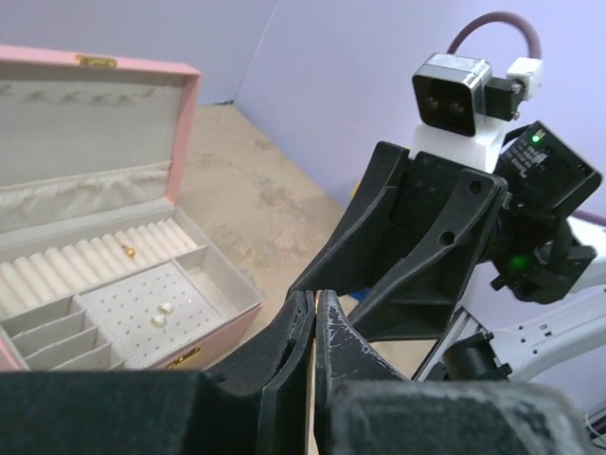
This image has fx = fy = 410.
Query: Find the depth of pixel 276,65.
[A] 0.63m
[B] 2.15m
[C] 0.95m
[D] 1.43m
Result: [C]
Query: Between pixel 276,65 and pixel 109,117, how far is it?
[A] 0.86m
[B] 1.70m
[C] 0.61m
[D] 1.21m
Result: [C]
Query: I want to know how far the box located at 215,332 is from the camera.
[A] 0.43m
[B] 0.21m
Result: [A]
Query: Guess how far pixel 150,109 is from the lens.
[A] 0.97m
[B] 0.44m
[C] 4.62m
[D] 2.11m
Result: [B]
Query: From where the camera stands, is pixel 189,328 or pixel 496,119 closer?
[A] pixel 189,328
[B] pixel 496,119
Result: [B]
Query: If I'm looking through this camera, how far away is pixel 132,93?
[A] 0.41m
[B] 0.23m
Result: [A]
